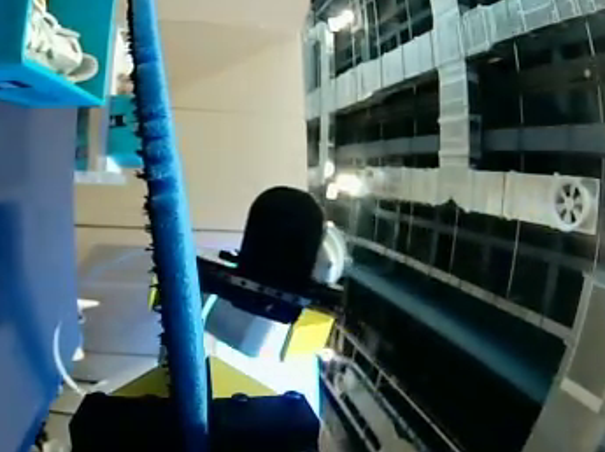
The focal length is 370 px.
The estimated depth of the spot at (446, 135) from the camera is 4.78m.
The distance between the lens and the spot at (349, 405) is 6.23m.
Between the spot at (407, 167) and the spot at (202, 146), the one that lies farther from the camera is the spot at (407, 167).
When the spot at (279, 42) and the spot at (388, 90) are compared by camera distance, the farther is the spot at (388, 90).
Along the camera's viewing axis, the spot at (235, 218) is 2.41m out.
The real-world distance between the spot at (235, 218) and the spot at (446, 135) is approximately 3.61m.
